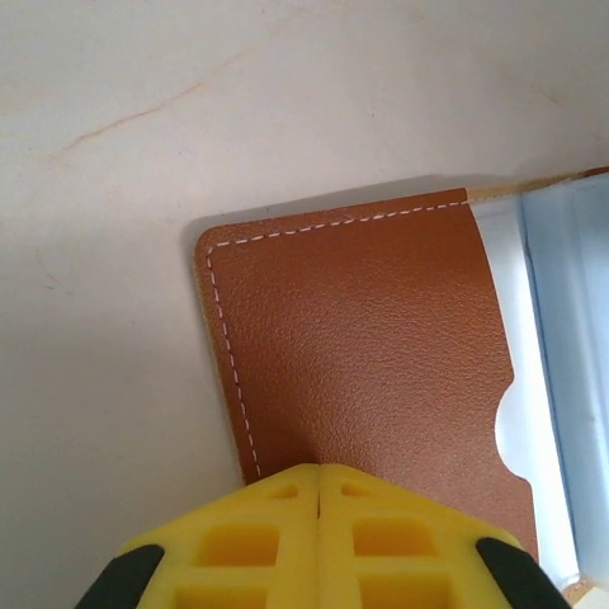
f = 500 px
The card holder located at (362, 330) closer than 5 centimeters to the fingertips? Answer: Yep.
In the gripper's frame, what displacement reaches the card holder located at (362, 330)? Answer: Right: 0.8 centimeters, up: 2.4 centimeters, forward: 1.8 centimeters.
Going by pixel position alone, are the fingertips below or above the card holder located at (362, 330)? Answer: Below.
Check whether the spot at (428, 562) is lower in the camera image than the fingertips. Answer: Yep.
